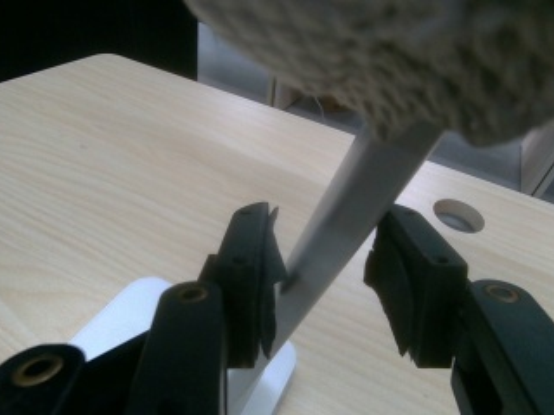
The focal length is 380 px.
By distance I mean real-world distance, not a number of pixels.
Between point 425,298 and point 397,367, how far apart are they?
190 millimetres

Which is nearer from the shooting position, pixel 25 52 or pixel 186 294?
pixel 186 294

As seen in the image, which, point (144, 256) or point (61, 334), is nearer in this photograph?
point (61, 334)

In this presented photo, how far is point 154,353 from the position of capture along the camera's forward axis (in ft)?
0.183

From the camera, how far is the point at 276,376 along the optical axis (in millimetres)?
207

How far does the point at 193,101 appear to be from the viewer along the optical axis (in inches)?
19.28

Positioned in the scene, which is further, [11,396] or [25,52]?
[25,52]

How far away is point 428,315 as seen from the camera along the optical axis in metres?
0.075

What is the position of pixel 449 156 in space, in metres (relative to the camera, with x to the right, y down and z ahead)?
(0.817, -0.242, 1.753)

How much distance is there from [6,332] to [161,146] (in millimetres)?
225

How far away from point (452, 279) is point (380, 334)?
19.9 centimetres

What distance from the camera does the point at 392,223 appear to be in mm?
92

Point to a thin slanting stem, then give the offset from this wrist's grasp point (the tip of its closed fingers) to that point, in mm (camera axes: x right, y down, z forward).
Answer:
[371,182], offset (6, -11, -41)

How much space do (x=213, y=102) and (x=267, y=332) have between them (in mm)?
447

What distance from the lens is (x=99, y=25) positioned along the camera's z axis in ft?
3.140

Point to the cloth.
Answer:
(442, 59)

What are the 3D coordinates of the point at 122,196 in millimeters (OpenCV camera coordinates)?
(-136, -10, 336)

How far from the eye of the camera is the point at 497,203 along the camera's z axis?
387 mm

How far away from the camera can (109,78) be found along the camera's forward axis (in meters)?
0.512
